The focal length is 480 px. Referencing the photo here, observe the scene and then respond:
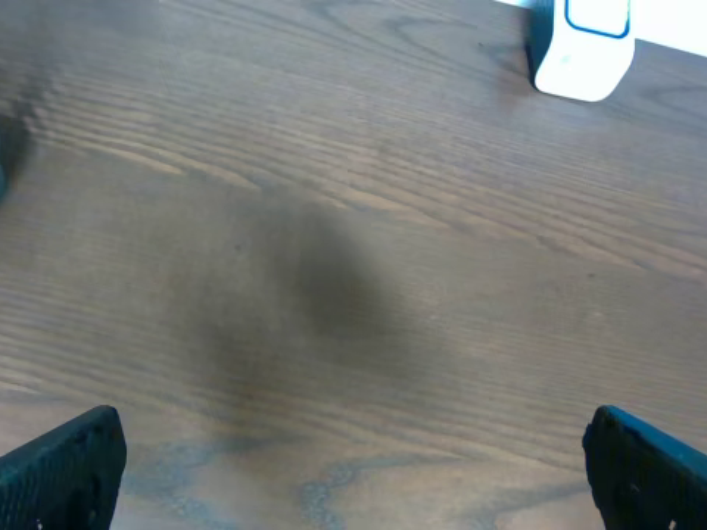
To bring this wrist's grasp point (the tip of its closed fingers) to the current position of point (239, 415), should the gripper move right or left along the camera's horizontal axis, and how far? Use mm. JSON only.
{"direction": "left", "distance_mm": 72}

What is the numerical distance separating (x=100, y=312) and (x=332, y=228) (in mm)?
176

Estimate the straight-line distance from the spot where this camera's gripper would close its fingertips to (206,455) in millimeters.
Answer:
230

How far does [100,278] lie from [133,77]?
19.4cm

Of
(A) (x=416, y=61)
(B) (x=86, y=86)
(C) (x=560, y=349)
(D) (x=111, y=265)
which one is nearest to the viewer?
(D) (x=111, y=265)

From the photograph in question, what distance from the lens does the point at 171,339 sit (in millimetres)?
319

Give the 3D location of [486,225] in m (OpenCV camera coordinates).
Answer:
(0.115, -0.034, 0.414)

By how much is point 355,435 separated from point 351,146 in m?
0.244

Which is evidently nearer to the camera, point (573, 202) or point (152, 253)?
point (152, 253)

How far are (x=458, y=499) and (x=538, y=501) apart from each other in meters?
0.056

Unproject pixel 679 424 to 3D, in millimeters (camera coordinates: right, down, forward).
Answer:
(250, 122, 363)

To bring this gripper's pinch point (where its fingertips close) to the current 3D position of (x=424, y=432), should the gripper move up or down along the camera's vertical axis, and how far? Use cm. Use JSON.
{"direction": "down", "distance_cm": 7.9}

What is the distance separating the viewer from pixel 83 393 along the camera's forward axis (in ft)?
0.963

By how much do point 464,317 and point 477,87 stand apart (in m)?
0.260

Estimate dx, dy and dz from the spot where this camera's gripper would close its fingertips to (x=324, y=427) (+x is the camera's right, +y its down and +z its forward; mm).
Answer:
(-17, 72, 217)

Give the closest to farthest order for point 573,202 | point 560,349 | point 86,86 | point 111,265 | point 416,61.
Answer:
point 111,265 → point 560,349 → point 86,86 → point 573,202 → point 416,61

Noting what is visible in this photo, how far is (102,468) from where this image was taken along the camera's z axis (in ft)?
0.298

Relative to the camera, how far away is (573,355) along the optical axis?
37.3cm

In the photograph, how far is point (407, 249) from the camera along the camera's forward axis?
38.7 cm

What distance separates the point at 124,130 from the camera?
1.269 ft

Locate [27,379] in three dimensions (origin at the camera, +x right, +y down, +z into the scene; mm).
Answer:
(-201, 70, 291)

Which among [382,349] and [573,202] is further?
[573,202]

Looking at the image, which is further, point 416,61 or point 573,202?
point 416,61

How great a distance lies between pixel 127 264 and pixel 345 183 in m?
0.181

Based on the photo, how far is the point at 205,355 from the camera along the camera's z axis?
319mm

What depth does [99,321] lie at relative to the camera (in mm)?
315

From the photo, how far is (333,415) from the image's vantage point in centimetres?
31.7
